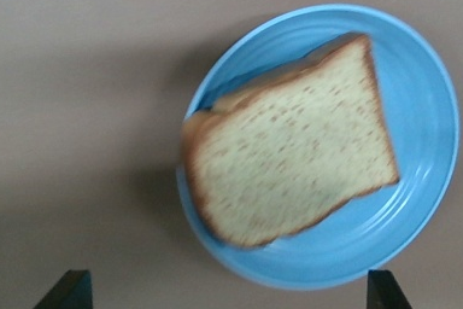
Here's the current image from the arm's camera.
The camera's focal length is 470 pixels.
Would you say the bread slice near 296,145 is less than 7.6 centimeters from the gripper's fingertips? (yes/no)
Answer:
No.
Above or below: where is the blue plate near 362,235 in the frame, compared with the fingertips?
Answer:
Above.
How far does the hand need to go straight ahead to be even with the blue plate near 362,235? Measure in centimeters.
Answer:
About 18.0 centimeters.
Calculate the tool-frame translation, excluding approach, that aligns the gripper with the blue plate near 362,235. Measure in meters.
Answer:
0.086 meters to the right / 0.053 meters down.
